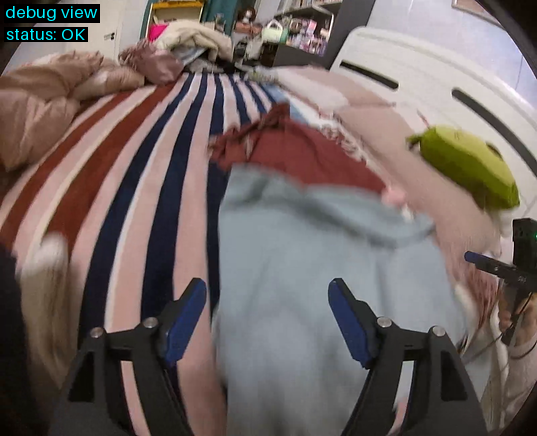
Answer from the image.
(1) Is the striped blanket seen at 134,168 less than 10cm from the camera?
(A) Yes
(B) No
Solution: B
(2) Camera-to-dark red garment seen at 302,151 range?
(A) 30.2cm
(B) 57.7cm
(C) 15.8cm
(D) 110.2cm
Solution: A
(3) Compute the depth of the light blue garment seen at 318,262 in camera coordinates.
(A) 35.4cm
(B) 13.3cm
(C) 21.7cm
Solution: C
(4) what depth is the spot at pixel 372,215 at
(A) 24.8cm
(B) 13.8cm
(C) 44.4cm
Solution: A
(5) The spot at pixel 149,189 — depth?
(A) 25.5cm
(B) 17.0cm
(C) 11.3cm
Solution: A
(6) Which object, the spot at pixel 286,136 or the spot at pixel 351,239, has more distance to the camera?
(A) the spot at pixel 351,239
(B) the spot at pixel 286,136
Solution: B
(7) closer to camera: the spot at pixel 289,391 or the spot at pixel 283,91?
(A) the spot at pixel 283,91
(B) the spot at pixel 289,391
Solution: B
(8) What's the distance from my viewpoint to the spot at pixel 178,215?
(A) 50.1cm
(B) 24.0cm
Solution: B
